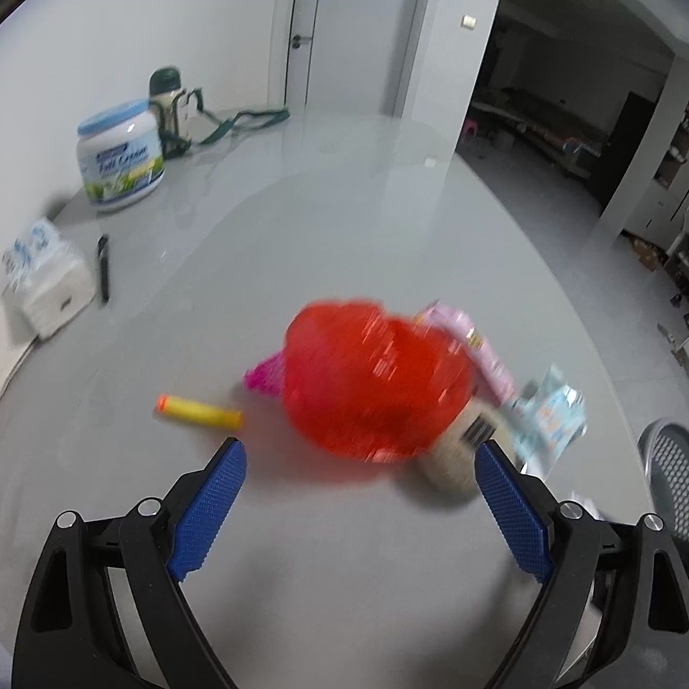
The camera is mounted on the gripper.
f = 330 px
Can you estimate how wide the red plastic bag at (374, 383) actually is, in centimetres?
10.2

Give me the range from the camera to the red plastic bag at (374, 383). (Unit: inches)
6.0

